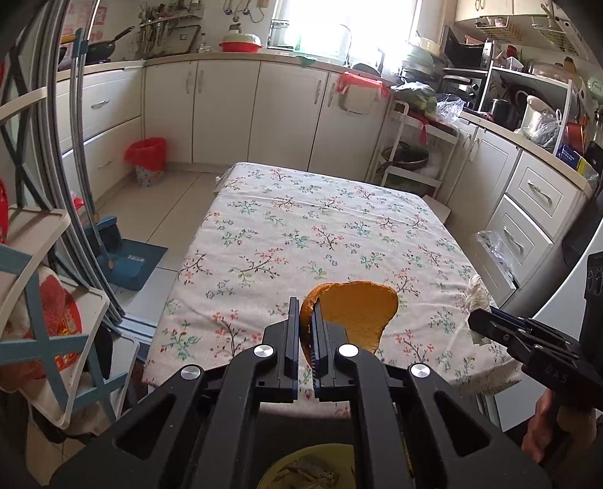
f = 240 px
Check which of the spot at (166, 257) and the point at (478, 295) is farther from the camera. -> The spot at (166, 257).
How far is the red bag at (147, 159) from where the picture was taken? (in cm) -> 105.7 cm.
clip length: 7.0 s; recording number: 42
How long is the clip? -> The clip is 7.0 s long.
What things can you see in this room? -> Table with floral cloth, white cabinets, dustpan, red-lined bin, frying pan, utensils, wire racks, robot gripper
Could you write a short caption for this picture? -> A black gripper holds a flat orange-brown item in front of a table in a white kitchen.
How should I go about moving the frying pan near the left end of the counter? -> Check that it isn't hot, then grip it firmly by its long handle and keep it level as you lift.
